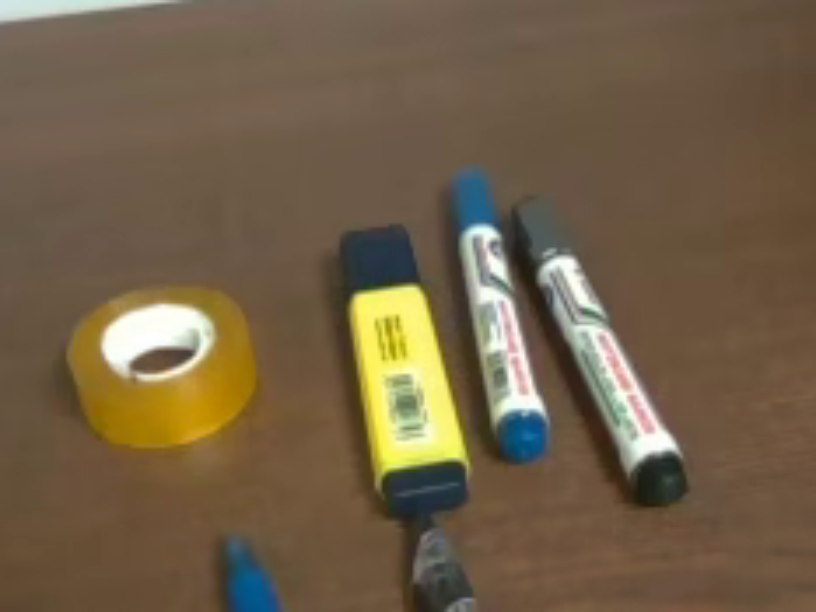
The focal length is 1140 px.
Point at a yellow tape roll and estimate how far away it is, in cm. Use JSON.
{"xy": [155, 403], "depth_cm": 32.9}
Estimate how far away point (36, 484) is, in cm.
32.4
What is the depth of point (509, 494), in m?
0.315
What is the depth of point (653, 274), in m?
0.395
